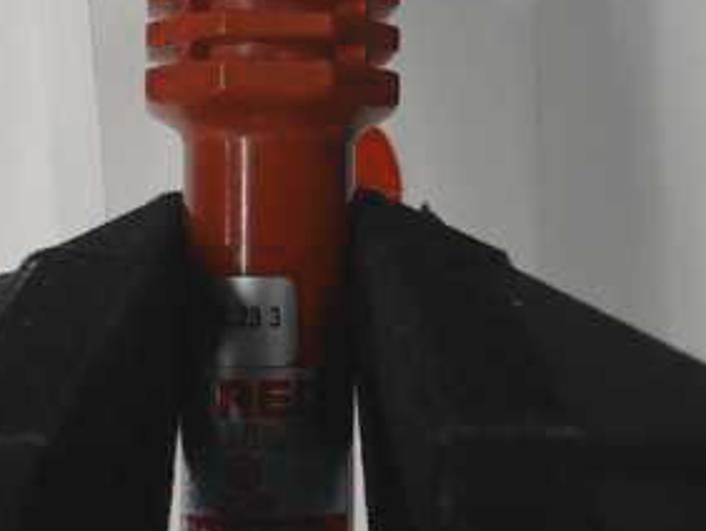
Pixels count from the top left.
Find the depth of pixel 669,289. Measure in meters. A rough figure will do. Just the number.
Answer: 0.24
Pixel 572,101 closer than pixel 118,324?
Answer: no
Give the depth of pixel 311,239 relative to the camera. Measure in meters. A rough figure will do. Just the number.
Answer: 0.15
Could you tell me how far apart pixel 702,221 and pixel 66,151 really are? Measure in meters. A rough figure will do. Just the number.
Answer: 0.09
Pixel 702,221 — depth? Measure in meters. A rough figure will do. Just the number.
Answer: 0.24
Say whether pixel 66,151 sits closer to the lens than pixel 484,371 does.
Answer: no
